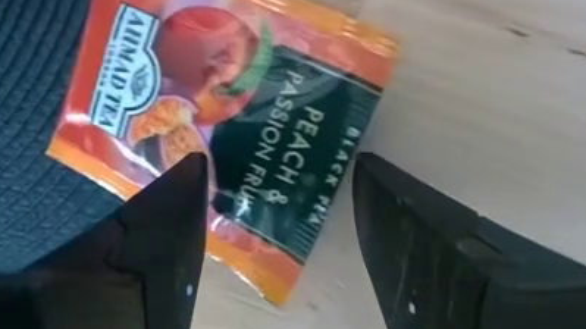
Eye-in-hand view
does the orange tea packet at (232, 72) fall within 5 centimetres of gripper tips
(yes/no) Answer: yes
